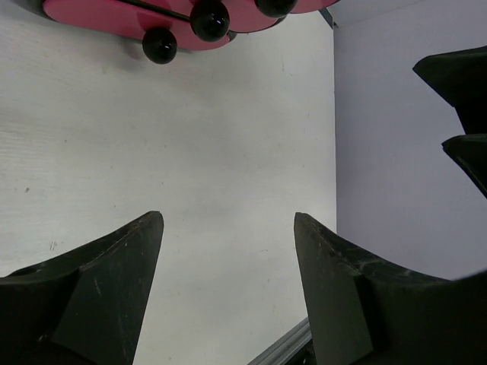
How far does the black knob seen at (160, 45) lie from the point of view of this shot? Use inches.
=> 10.0
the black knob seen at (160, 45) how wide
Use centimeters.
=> 2.9
